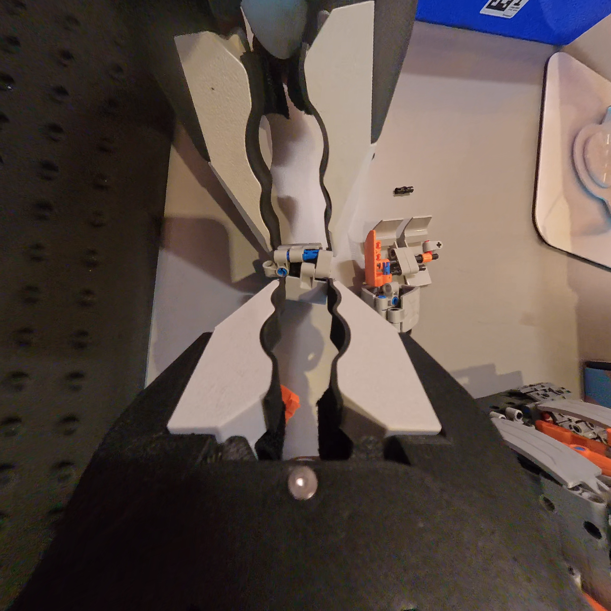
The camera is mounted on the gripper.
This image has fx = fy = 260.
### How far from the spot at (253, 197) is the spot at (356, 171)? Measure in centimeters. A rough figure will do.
5cm

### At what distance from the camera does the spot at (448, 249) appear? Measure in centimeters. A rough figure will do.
I'd say 23cm.

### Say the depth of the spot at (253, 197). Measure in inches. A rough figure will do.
5in or so.

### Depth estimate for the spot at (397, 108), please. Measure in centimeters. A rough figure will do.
I'd estimate 23cm.

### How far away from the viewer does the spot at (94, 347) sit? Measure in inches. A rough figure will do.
I'd estimate 5in.

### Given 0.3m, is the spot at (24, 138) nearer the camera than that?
yes

